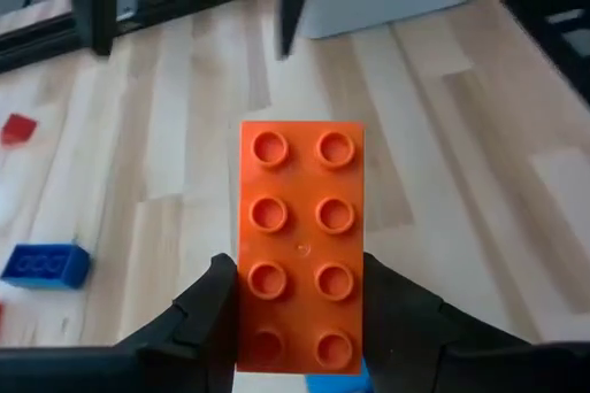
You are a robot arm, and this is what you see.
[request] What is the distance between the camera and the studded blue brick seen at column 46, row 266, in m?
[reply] 0.30 meters
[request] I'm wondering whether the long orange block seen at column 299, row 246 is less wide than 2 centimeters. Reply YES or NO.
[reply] NO
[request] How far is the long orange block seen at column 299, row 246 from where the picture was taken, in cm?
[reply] 9 centimeters
